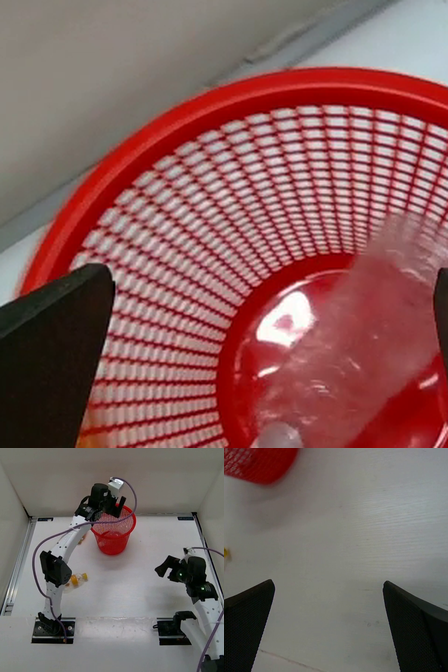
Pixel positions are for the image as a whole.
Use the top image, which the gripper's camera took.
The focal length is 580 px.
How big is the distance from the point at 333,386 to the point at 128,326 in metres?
0.15

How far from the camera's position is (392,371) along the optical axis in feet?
1.22

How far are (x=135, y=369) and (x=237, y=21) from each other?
10.90 inches

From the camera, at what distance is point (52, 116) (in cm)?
44.0

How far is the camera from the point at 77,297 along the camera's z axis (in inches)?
5.30

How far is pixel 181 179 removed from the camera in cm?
30.4

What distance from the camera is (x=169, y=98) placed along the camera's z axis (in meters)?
0.49

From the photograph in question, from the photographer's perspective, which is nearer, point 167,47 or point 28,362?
point 28,362

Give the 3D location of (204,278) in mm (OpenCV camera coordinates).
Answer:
(-11, 33, 352)

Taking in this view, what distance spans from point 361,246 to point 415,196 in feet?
0.27

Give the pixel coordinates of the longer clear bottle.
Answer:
(361, 342)

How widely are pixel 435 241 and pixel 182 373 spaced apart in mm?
170

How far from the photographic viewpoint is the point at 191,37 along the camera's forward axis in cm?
44.4

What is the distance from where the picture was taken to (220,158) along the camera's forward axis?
300mm

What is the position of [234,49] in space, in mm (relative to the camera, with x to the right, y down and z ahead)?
(9, -145, 481)

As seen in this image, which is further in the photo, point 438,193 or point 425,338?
point 425,338

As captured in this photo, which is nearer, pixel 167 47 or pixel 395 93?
pixel 395 93

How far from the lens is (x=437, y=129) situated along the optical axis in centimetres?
26.8
